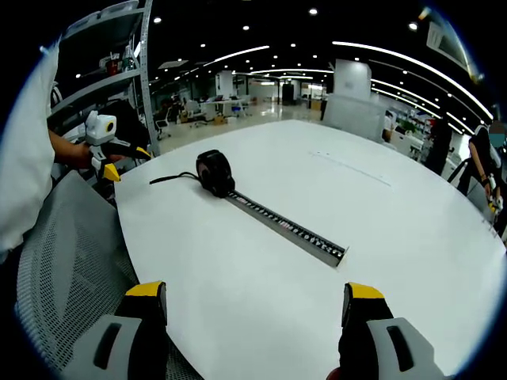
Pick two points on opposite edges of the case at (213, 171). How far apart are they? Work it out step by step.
True span ≈ 10.0 cm
Edges: (207, 151), (222, 197)
Span in the image = √((222 - 207)² + (197 - 151)²) = 48 px
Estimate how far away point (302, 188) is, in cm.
33.7
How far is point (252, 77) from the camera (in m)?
4.85
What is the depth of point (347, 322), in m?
0.06
